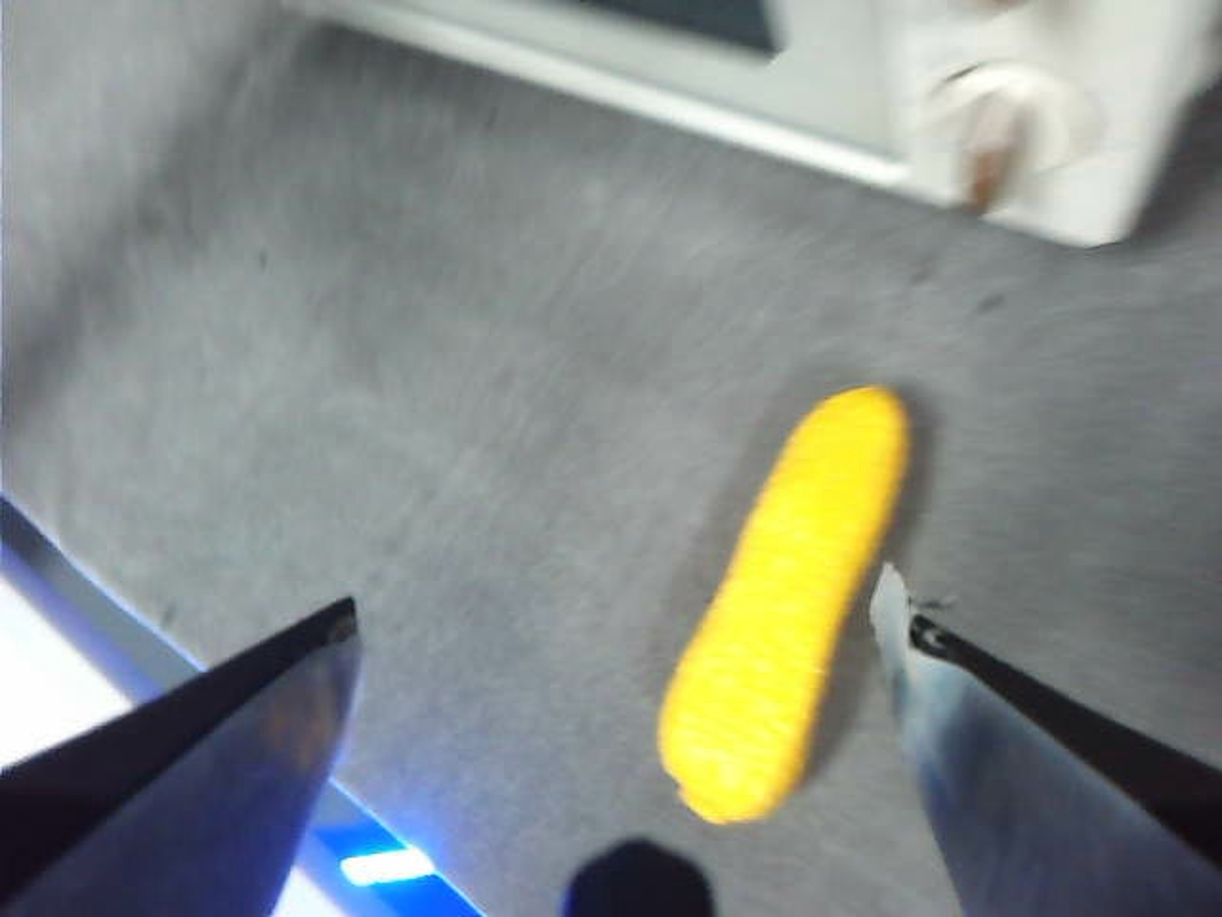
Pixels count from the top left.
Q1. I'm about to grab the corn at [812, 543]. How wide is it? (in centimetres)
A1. Approximately 3.7 centimetres.

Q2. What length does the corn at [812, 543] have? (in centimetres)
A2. Approximately 13.8 centimetres.

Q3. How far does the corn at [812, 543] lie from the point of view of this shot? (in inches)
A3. Approximately 10.1 inches.

